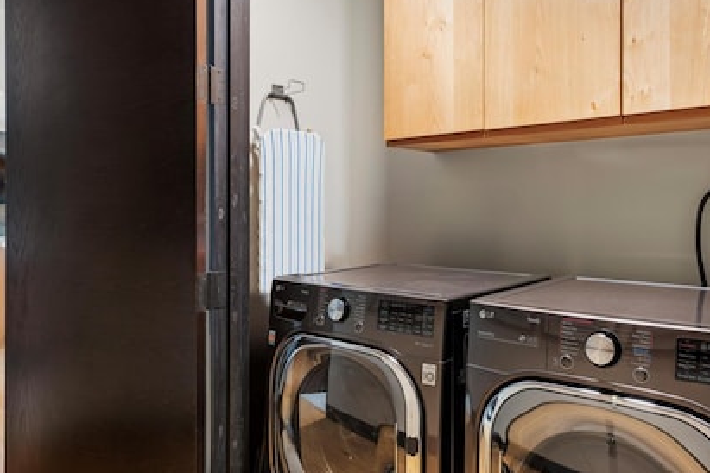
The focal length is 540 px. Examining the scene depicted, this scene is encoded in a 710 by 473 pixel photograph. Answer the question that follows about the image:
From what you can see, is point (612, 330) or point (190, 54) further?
point (190, 54)

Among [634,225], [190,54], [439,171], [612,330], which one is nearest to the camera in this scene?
[612,330]

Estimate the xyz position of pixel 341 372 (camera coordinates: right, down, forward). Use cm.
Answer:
(-4, 41, 165)

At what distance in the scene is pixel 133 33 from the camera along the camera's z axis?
1.49 meters

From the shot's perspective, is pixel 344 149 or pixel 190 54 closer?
pixel 190 54

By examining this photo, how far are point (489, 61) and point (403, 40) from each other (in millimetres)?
371

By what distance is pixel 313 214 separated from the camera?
218 centimetres

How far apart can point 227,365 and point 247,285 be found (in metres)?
0.23

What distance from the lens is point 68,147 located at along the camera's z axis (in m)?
1.63

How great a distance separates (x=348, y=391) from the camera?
5.36 ft

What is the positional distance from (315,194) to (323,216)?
0.57 feet

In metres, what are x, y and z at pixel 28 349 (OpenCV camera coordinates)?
(-1.04, 0.36, 1.77)

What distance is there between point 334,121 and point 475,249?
864 mm

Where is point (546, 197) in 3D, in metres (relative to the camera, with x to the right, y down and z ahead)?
(0.72, -0.15, 1.98)

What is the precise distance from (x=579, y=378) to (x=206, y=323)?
0.95m

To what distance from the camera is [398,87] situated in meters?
1.92

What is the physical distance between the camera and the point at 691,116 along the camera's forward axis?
1.36 meters

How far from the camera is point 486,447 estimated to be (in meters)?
1.31

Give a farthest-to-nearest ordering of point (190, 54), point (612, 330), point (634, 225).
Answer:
point (634, 225) > point (190, 54) > point (612, 330)

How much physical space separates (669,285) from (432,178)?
101 centimetres

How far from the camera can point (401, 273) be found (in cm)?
200

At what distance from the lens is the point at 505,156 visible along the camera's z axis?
2082mm

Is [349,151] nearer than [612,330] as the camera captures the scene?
No
